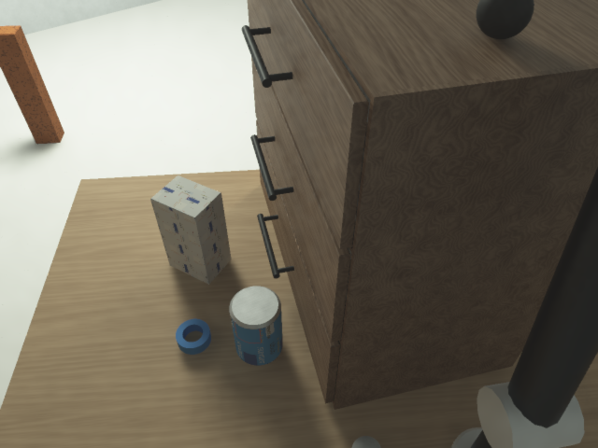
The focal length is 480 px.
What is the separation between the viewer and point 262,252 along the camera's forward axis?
2.955 ft

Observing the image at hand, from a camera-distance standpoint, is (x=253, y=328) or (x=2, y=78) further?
(x=2, y=78)

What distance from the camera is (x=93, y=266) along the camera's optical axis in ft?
2.875

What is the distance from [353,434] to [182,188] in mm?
452

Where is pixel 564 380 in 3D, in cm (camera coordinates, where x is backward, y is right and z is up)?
(-42.4, 23.4, -13.8)

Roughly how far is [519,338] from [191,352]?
0.482 metres

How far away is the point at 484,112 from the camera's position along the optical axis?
0.366 metres

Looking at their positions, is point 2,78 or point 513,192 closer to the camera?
point 513,192

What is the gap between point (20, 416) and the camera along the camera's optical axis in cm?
68.2

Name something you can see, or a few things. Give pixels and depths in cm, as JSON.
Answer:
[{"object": "box", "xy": [192, 228], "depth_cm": 75.1}]

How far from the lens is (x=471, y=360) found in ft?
2.251

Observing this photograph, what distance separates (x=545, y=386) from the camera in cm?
43.7

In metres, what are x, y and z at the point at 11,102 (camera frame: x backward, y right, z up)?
(-2.708, -1.616, 0.686)

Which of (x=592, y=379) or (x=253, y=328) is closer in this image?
(x=253, y=328)

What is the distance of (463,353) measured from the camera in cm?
66.2

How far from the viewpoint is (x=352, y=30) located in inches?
16.15

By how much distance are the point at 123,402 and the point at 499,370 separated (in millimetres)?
561

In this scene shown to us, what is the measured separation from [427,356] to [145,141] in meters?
2.127
